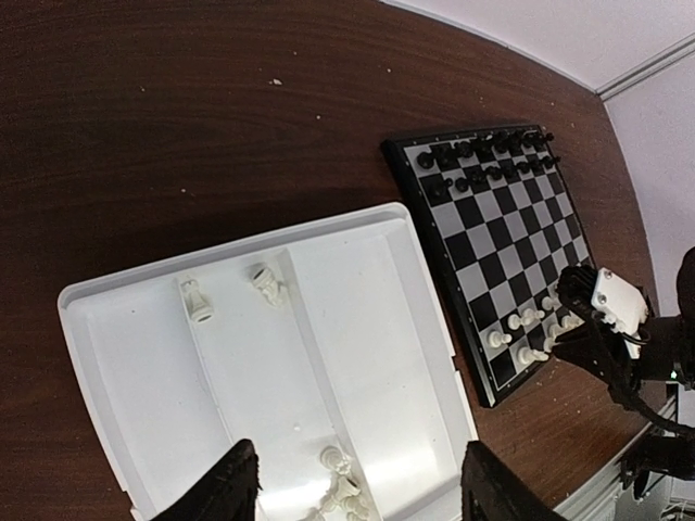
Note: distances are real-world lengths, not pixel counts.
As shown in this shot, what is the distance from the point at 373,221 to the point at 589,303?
18.2cm

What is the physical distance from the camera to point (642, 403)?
24.6 centimetres

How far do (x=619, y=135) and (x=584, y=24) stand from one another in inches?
12.17

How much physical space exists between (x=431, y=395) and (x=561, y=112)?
0.539m

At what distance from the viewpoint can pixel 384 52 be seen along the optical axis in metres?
0.381

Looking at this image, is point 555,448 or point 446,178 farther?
point 555,448

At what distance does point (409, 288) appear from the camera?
0.313m

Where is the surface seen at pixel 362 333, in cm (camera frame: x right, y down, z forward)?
(0.4, 5.1, 29.9)

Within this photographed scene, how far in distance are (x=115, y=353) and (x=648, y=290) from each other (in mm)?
837

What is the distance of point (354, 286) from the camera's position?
30.4cm

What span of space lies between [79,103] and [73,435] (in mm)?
272

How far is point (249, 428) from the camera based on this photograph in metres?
0.247

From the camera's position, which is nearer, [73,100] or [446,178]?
[73,100]

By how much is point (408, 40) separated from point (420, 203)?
0.245 m

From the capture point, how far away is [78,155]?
22.8 centimetres

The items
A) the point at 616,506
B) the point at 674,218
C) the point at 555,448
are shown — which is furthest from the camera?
the point at 674,218

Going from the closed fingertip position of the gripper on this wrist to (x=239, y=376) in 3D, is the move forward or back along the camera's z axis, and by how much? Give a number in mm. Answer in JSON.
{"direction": "forward", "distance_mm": 159}

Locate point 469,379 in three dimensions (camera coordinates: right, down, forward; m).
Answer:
(0.111, 0.107, 0.340)

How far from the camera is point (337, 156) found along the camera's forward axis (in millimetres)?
326

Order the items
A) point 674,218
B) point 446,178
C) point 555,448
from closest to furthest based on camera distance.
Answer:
1. point 446,178
2. point 555,448
3. point 674,218

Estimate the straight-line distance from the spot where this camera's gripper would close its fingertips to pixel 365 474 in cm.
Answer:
21.9

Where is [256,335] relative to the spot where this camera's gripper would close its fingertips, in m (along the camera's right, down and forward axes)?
(-0.077, -0.005, 0.170)

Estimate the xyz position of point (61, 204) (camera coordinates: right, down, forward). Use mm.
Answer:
(-231, -52, 217)

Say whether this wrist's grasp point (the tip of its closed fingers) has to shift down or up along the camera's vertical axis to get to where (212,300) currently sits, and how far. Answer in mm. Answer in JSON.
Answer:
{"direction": "up", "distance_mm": 32}

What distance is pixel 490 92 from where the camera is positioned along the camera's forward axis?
45.0 cm

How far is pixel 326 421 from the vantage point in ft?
0.893
